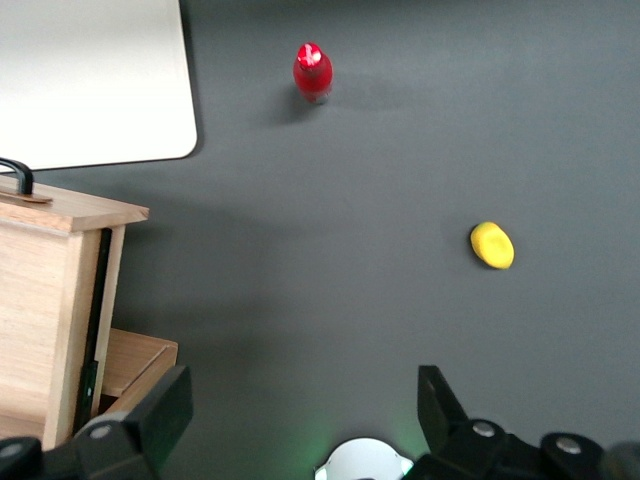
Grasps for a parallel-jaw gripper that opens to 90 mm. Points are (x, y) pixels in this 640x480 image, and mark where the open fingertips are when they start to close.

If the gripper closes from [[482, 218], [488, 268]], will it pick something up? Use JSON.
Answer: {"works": true}

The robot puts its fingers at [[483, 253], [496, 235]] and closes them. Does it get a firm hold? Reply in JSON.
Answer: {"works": false, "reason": "too_narrow"}

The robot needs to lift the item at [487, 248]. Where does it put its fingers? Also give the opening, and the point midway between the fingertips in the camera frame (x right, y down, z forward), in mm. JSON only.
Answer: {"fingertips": [[473, 266], [505, 222]], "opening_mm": 89, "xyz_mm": [275, 6, 641]}

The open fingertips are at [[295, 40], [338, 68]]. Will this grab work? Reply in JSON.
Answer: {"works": true}

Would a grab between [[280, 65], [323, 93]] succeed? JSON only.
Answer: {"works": false, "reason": "slips"}

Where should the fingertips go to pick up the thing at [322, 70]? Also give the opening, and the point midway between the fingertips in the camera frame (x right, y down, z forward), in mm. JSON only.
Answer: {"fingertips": [[279, 59], [340, 67]], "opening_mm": 72, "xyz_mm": [-17, -207, 448]}

